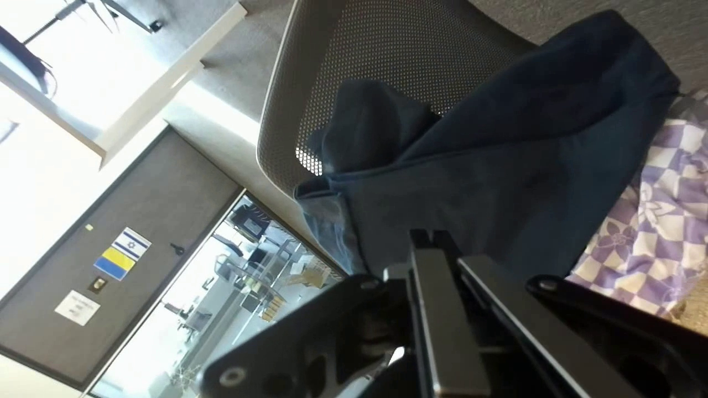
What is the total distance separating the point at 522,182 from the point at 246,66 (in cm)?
245.5

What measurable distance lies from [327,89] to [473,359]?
30.2 cm

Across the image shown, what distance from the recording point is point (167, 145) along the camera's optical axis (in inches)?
165.90

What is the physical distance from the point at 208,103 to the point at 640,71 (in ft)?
10.791

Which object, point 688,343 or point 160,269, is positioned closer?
point 688,343

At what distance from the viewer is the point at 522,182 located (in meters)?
0.265

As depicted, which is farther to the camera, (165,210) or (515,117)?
(165,210)

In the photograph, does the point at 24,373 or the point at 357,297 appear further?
the point at 24,373

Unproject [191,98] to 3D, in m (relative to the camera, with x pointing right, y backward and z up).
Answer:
(-1.339, -3.307, 0.836)

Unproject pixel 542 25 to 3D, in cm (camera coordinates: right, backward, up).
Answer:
(61.2, -133.1, 57.8)

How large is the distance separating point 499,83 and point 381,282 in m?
0.203

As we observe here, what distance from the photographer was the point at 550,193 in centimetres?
26.1

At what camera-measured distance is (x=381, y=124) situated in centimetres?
29.0

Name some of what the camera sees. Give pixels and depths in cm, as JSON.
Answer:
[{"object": "dark navy garment", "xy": [498, 187], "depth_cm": 26.6}]

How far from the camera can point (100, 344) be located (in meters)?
3.775

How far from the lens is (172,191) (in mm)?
4226

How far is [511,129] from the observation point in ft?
0.876

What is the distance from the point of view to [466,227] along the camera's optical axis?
27.0cm
